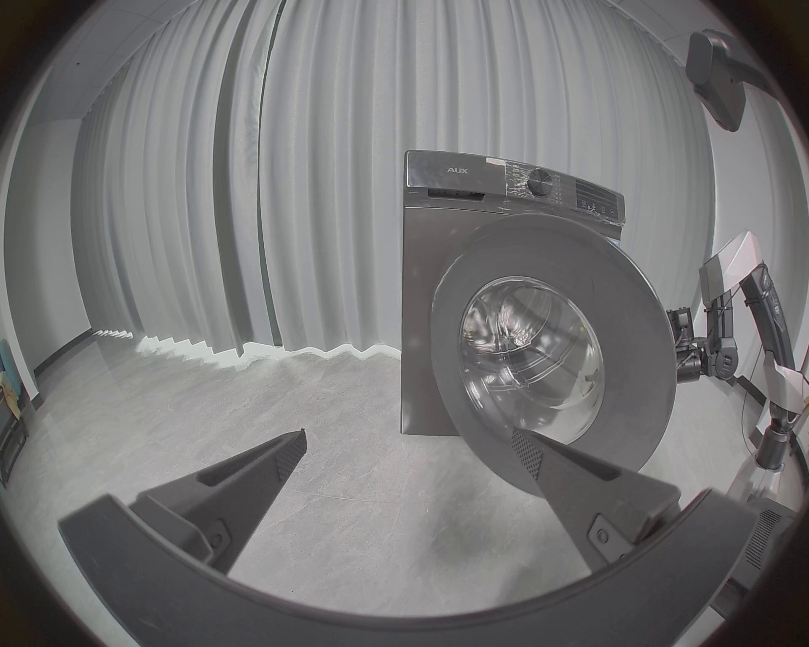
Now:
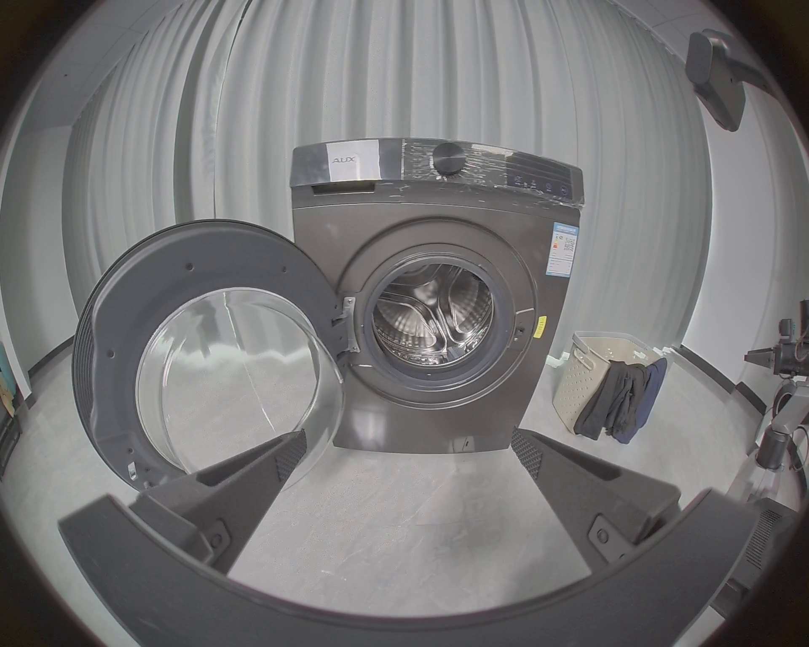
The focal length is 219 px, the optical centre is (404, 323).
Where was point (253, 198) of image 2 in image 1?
[302, 194]
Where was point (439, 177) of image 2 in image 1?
[533, 197]
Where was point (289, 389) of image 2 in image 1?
[338, 384]
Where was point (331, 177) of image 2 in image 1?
[447, 184]
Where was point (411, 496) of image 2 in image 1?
[481, 473]
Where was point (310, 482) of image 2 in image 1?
[384, 471]
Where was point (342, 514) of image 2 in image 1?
[423, 498]
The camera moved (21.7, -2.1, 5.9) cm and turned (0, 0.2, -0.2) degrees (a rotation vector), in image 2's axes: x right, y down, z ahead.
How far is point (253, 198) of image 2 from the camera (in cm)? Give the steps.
In image 1: (302, 194)
Lens distortion: too large to triangulate
Depth: about 75.9 cm
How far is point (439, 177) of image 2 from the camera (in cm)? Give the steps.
In image 1: (533, 197)
Lens distortion: too large to triangulate
Depth: about 33.4 cm
